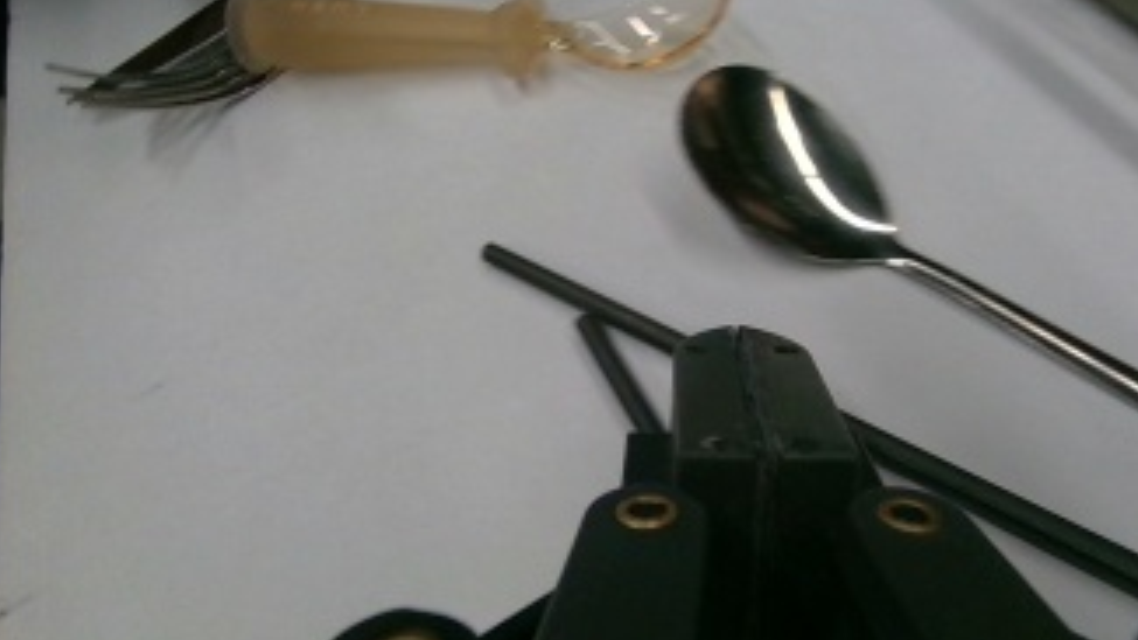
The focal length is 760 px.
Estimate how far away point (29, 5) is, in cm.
23.7
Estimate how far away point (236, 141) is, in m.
0.192
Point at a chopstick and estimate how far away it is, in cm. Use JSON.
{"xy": [1083, 550], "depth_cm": 11.8}
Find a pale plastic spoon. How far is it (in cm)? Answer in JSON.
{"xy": [288, 29], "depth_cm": 18.8}
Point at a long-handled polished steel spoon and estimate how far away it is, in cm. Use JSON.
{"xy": [779, 166], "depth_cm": 14.8}
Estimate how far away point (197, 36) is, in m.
0.207
